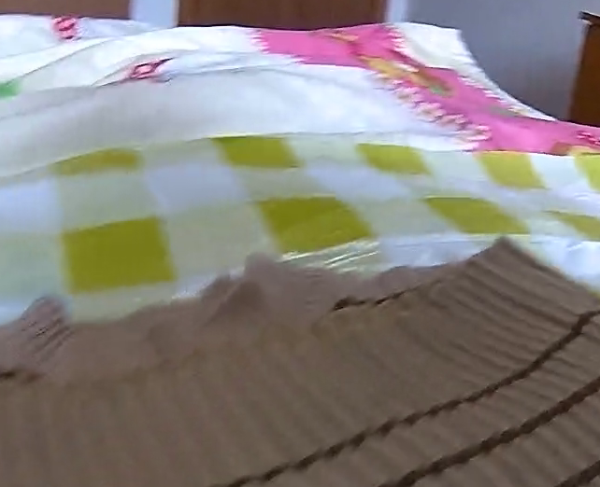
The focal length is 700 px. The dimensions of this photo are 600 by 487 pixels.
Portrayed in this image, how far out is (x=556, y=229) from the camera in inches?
17.70

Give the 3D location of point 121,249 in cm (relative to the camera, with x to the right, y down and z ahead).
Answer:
(-9.5, 0.1, 36.8)

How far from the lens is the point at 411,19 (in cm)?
297.0

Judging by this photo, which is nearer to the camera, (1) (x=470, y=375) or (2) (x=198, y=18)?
(1) (x=470, y=375)

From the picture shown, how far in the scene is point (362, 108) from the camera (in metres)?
0.593

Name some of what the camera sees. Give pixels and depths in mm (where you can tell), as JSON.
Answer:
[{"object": "green-and-white checked bedsheet", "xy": [107, 240], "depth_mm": 374}, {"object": "brown ribbed sweater", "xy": [277, 445], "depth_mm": 206}, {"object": "pink flowered quilt", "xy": [321, 52]}]

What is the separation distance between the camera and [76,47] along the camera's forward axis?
869 millimetres

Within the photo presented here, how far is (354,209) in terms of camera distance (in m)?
0.419

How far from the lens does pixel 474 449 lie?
0.680 ft

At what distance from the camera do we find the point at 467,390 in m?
0.232

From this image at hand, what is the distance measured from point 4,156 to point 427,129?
1.115 feet

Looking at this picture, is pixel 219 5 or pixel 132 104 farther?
pixel 219 5

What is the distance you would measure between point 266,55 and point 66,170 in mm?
412

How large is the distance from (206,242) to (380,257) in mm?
94

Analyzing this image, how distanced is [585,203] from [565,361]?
33.7cm

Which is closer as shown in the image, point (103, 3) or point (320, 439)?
point (320, 439)

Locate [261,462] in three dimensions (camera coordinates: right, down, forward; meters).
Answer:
(-0.011, 0.064, 0.199)

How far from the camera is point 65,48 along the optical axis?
87.1 centimetres
